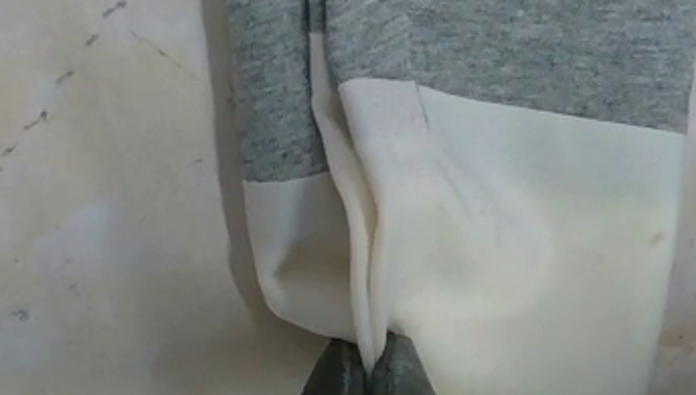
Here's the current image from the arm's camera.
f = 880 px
> Guess how far the point at (320, 25) is from the lens.
13.5 cm
> Depth reading at the point at (5, 102)?
12.5 cm
> What's the distance to the point at (512, 161) from the camera position?
15.1 cm
